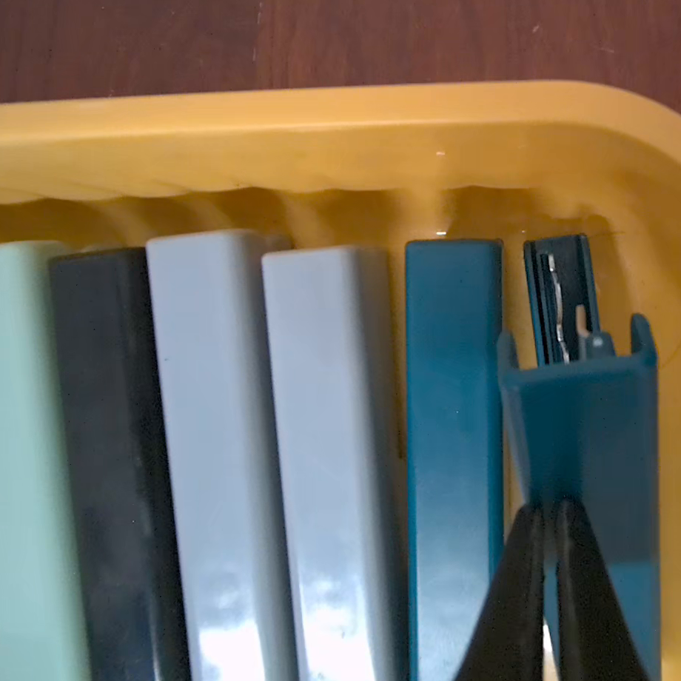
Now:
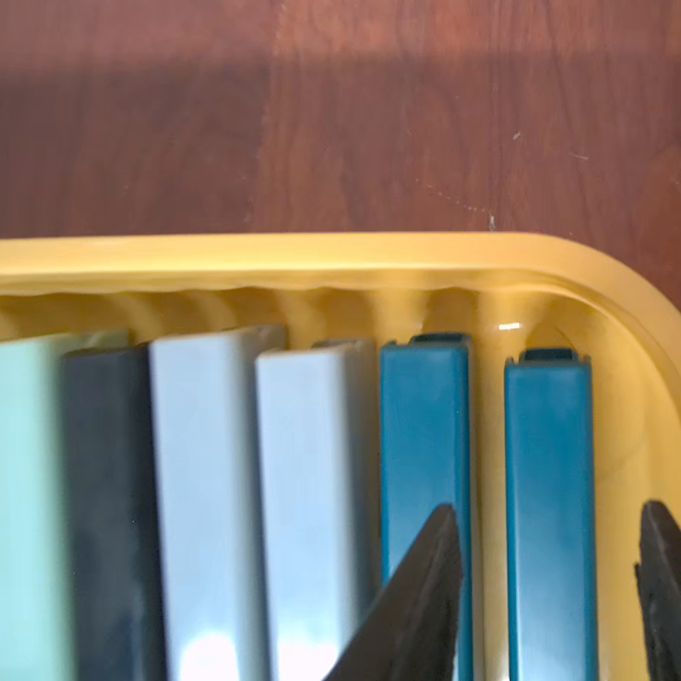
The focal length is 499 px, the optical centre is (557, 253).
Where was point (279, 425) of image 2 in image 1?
[290, 329]
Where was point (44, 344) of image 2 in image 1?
[28, 249]
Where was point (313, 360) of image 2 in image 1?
[325, 256]
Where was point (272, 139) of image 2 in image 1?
[269, 38]
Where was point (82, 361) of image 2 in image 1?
[71, 265]
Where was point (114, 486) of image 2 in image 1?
[114, 399]
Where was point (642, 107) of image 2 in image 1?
out of view
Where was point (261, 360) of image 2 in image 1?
[267, 259]
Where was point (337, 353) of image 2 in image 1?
[350, 252]
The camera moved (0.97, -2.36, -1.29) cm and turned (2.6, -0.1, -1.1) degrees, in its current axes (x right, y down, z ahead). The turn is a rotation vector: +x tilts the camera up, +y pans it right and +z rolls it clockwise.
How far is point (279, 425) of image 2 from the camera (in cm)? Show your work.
In image 1: (290, 329)
Lens distortion: small, but non-square pixels can throw off triangulation
Depth by eye ≈ 14.8 cm
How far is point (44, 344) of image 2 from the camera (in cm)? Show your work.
In image 1: (28, 249)
Lens distortion: small
With the camera's turn undone = (28, 249) rotated by (-2.6, 0.1, 1.1) degrees = (30, 262)
Parallax in y = 262 - 344 = -82 px
Pixels from centre = 262 - 253 = 9 px
Depth = (focal length × move down - pixels from centre × move ahead) / parallax = (499 × (-2.36) - 9 × (-1.29)) / (-82) = (-1177.64 - (-11.61)) / (-82) = -1166.03 / (-82) = 14.2 cm
